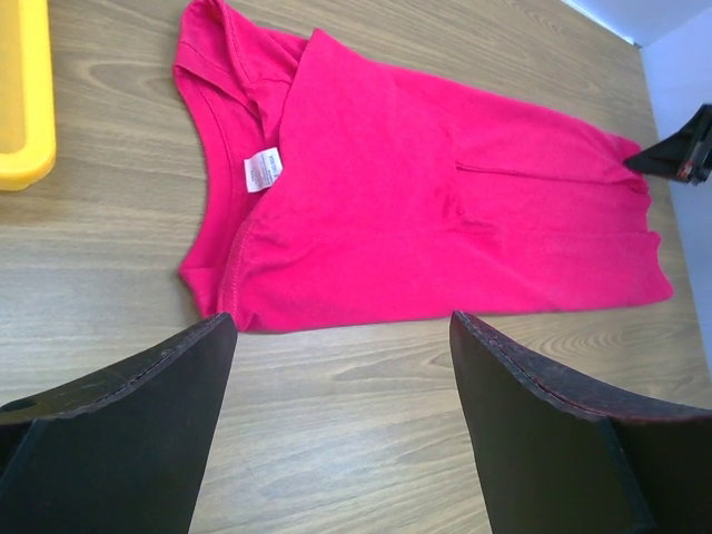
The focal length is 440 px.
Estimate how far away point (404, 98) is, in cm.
41.6
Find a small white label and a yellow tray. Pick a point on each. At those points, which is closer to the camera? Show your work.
Small white label: pixel (263, 167), depth ≈ 31.2 cm
Yellow tray: pixel (28, 145), depth ≈ 20.1 cm
Compare the depths: 20.1 < 31.2
Answer: yellow tray
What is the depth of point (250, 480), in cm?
28.3
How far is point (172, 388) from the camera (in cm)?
10.3
